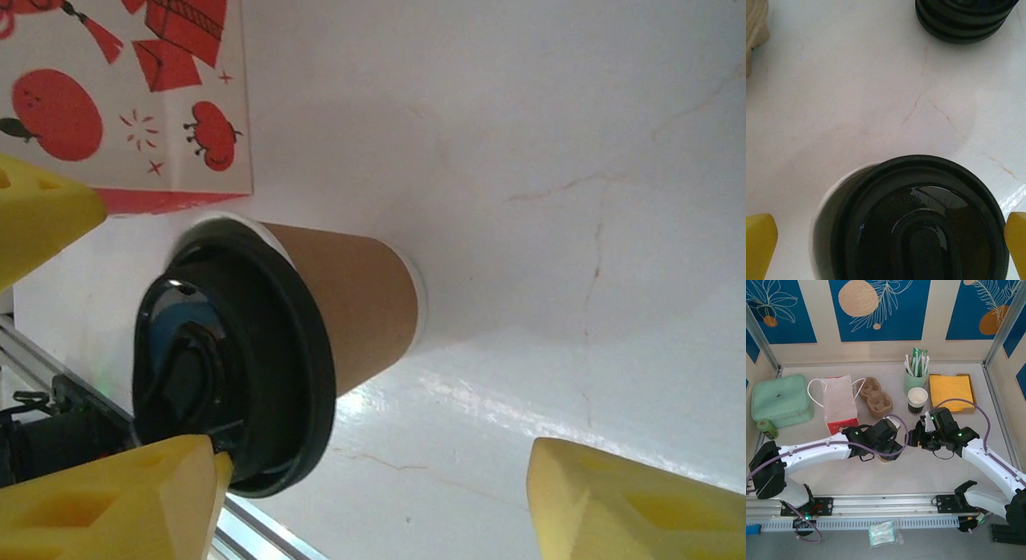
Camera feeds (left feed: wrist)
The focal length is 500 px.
Camera-to-surface at x=543, y=298 range? (in inches)
7.8 inches
The surface at x=26, y=291: how much farther than the surface at x=407, y=533? (in inches)
12.8 inches
Is the white table @ x=570, y=132 nearer to the point the photo was taken from than the red-and-white bag @ x=103, y=94? Return a boolean.
true
From the viewpoint of this shot, is the surface at x=427, y=257 under 6 inches away? Return a boolean.
false
Please report the distance between the lens and the surface at x=235, y=3. (in inches)
11.5 inches
I want to know how far the surface at x=602, y=425 is from the camera. (in inches)
7.4 inches
The surface at x=299, y=153: less than 5 inches from camera? Return a boolean.
false
